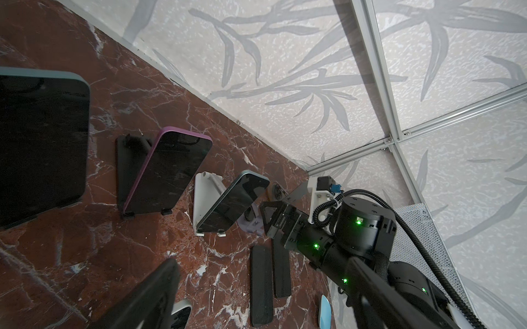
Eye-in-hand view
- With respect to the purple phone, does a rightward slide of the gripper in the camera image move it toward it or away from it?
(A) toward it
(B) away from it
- B
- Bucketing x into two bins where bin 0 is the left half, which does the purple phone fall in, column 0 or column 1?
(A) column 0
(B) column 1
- A
